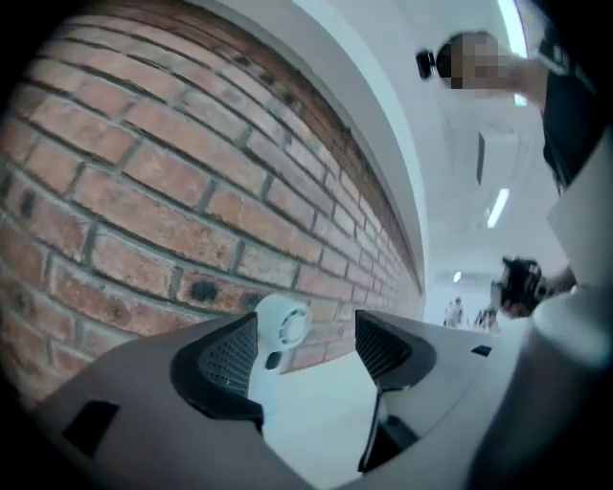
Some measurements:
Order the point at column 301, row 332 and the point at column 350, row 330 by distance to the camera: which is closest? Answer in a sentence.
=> Pretty sure it's the point at column 301, row 332.
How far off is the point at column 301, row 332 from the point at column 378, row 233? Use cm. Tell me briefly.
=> Close to 53.7 cm.
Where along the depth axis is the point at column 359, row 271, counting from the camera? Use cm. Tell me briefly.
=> 45.0 cm from the camera.
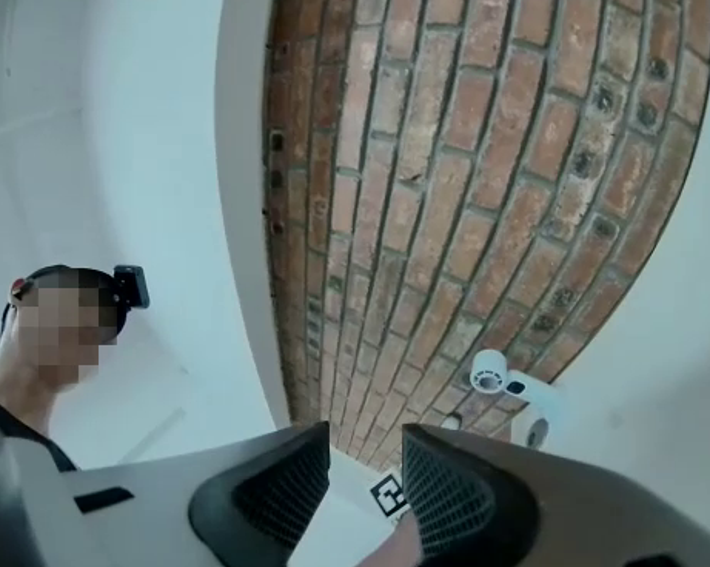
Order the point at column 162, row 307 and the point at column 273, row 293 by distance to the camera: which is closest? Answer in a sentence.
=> Pretty sure it's the point at column 273, row 293.
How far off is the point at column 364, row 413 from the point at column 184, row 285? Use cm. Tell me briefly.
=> Close to 71.5 cm.
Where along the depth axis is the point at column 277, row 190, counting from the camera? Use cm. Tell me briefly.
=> 48.3 cm from the camera.
